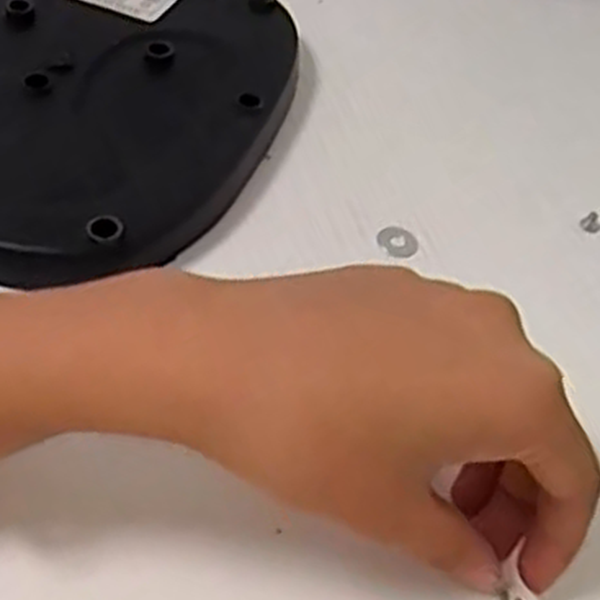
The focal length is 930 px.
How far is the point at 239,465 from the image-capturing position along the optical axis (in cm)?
22.4

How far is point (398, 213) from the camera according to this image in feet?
1.262

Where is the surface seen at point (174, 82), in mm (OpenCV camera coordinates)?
(-54, -94, 395)

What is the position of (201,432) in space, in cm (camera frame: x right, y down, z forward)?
(-2.3, 3.0, 22.0)

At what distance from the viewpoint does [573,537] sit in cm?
26.6

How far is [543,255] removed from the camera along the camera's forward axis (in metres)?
0.386

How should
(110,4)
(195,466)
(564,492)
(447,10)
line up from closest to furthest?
1. (564,492)
2. (195,466)
3. (110,4)
4. (447,10)

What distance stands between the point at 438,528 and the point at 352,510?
33 mm

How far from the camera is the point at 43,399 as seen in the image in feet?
0.719

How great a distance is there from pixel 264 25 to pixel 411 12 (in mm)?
108

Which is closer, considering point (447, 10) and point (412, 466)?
point (412, 466)

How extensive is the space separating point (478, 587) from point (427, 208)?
0.543ft

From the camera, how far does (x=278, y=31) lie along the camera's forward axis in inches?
16.90

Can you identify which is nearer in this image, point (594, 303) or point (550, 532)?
point (550, 532)

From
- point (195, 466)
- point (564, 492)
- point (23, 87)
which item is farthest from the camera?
point (23, 87)

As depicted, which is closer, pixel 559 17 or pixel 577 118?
pixel 577 118

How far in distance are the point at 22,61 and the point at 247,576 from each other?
0.236 metres

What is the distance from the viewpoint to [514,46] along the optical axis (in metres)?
0.488

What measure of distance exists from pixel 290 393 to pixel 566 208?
23.0 cm

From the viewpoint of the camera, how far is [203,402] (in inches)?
8.48

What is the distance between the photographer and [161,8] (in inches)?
16.84

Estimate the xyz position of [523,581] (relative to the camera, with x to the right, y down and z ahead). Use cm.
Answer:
(6.3, 7.9, 27.9)

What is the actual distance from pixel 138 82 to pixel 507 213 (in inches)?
6.57
